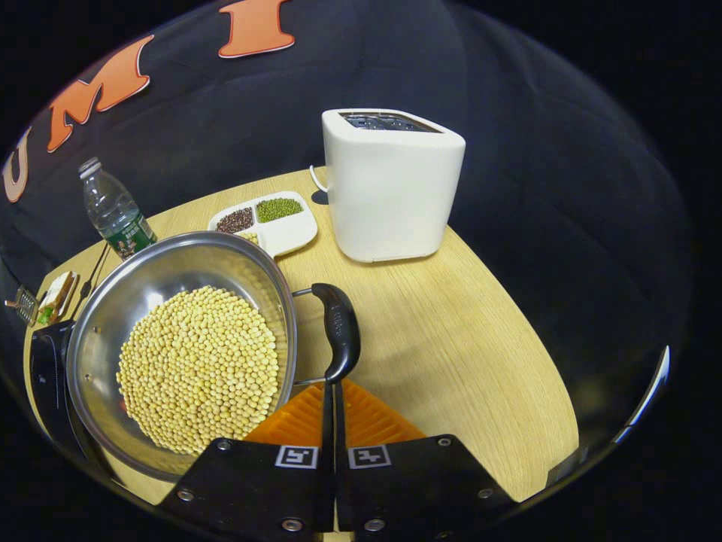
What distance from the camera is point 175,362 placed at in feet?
0.545

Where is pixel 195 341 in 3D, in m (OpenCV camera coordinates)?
(-0.152, 0.072, 0.184)

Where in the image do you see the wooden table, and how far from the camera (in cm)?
[450, 345], 20.0 cm

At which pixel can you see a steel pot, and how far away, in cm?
(148, 290), 19.7 cm

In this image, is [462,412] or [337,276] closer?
[462,412]

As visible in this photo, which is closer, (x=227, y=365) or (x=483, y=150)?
(x=227, y=365)

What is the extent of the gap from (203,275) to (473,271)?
0.960ft

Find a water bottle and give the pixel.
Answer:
[111, 207]

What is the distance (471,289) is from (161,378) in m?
0.326

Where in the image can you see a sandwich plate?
(51, 297)

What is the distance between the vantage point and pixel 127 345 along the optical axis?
0.164 m

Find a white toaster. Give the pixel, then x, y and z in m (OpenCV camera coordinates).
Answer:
[391,184], at (0.026, -0.078, 0.186)

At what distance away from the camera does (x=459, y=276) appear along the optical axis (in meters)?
0.254

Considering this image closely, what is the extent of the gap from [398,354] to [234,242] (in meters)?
0.180

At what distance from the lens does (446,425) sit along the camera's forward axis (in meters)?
0.151

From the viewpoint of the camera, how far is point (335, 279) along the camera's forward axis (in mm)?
246

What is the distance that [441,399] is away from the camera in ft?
0.546

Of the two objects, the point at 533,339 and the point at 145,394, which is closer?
the point at 145,394

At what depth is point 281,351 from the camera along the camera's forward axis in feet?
0.598

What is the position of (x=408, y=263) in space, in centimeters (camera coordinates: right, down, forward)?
(5.2, -1.1, 26.4)

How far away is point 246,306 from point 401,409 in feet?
0.562

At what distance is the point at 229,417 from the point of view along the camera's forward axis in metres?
0.139

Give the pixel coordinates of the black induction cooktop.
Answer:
[46,377]
